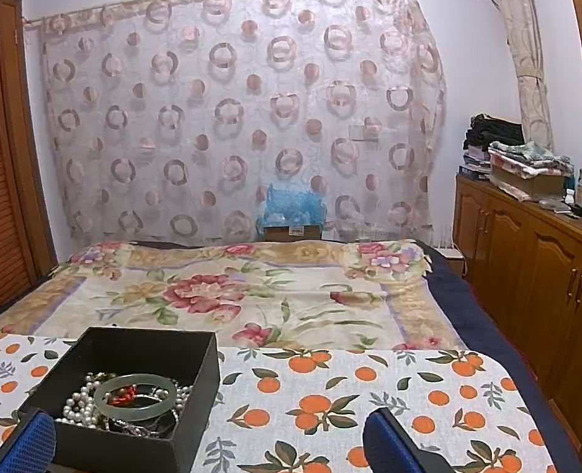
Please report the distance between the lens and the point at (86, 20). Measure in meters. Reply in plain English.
Looking through the camera, the point at (86, 20) is about 1.789 m away.

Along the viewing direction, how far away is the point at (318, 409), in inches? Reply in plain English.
Seen from the camera, the point at (318, 409) lies at a depth of 11.8 in.

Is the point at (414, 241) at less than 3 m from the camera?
Yes

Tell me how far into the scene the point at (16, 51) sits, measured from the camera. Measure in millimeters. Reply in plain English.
Looking through the camera, the point at (16, 51) is about 1657 mm away.

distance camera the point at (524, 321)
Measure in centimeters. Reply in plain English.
In this image, the depth of the point at (524, 321) is roughly 139.5 cm.

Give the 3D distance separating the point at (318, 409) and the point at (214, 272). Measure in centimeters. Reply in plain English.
From the point at (318, 409) to the point at (214, 272) it is 104.8 cm.

